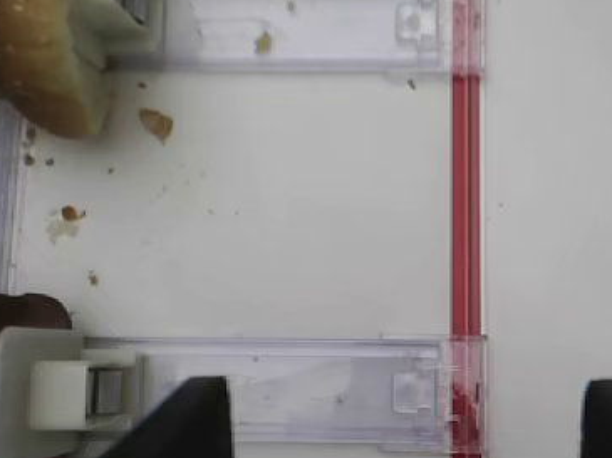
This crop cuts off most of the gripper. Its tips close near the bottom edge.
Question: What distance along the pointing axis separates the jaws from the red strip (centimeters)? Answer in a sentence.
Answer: The red strip lies ahead of the gripper tips, along the gripper axis, by 17 centimetres.

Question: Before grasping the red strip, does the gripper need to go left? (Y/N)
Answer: N.

